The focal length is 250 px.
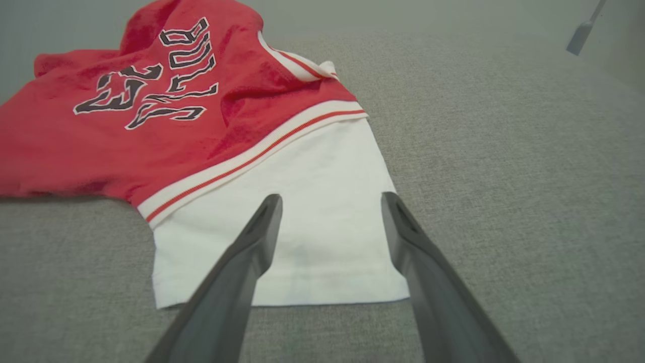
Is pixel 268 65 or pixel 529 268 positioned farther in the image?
pixel 268 65

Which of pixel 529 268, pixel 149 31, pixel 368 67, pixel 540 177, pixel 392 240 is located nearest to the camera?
pixel 392 240

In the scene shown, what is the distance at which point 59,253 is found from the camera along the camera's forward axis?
5.64 inches

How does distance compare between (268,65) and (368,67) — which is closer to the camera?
(268,65)

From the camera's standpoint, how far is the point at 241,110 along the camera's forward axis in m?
0.179

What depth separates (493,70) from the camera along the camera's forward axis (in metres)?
0.239

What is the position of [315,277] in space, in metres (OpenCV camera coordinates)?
(-0.003, 0.049, 0.124)

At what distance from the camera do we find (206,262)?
130 mm

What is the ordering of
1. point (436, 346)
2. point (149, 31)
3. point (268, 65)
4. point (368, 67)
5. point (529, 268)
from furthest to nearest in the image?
point (149, 31) → point (368, 67) → point (268, 65) → point (529, 268) → point (436, 346)

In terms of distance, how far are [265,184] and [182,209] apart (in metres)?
0.050

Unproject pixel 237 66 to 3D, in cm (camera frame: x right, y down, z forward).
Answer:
(-6.6, -8.8, 19.1)

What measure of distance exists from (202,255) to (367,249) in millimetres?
88

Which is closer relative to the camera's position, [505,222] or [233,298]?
[233,298]

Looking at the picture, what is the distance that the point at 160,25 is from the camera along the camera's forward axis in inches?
11.51

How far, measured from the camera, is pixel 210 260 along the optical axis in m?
0.130

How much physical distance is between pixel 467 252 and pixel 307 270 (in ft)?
0.272

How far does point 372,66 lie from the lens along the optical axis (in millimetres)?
255

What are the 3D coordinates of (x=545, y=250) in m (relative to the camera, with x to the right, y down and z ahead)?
(0.116, 0.037, 0.125)

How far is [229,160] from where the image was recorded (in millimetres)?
168

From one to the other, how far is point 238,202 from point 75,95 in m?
0.273

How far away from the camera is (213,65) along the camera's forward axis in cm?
23.7

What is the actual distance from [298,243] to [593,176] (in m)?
0.190

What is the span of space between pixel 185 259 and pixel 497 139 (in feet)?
0.700
